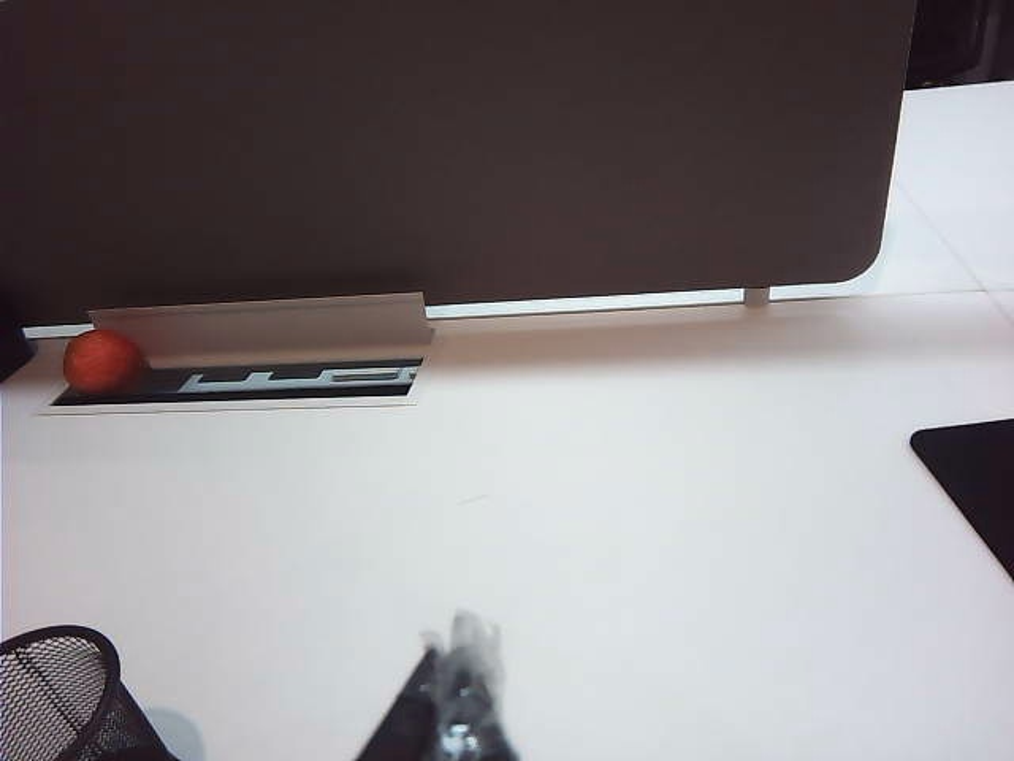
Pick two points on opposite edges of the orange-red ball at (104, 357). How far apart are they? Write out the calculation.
Physical span ≈ 6.2 cm
Edge pixels: (104, 330), (104, 392)
Span in pixels = 392 - 330 = 62 px
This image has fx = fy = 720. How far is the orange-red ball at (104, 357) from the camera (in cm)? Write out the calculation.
Depth = focal length × physical span / span in pixels = 720 × 6.2 / 62 = 72.0 cm
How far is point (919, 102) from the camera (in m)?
1.183
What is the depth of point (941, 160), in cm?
95.4
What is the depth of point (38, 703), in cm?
33.9
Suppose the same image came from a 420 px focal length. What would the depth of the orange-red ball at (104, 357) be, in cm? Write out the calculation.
Depth = focal length × physical span / span in pixels = 420 × 6.2 / 62 = 42.0 cm
